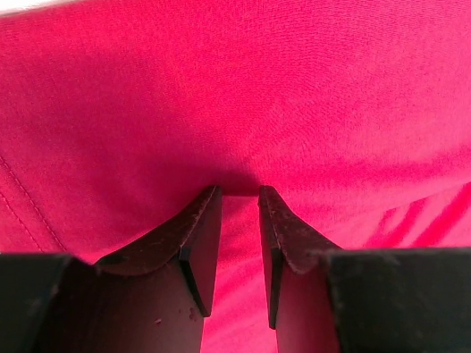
Compute the distance along the gripper's forward axis from the finger tips to the cloth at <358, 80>. Use cm.
Answer:
~2.8 centimeters
The cloth, relative to the gripper: left side or right side?
Answer:
right
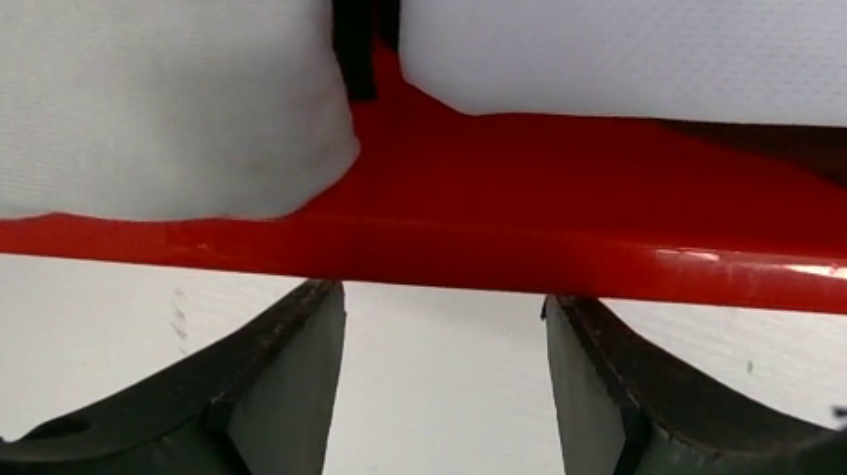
The cloth at <102, 6>, relative to the gripper: left side or right side?
Answer:
left
